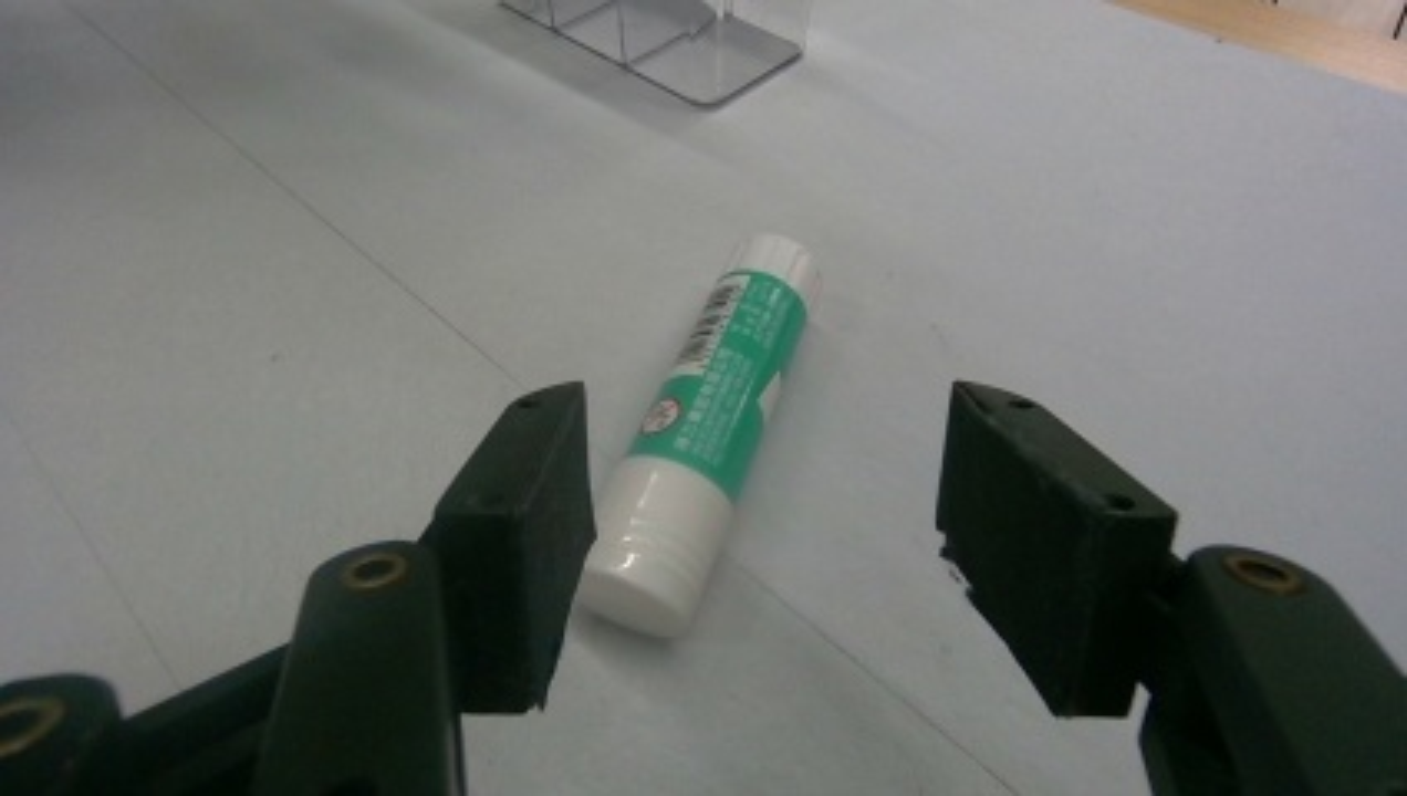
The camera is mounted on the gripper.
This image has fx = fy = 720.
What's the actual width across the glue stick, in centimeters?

2.3

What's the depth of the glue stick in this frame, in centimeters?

13.7

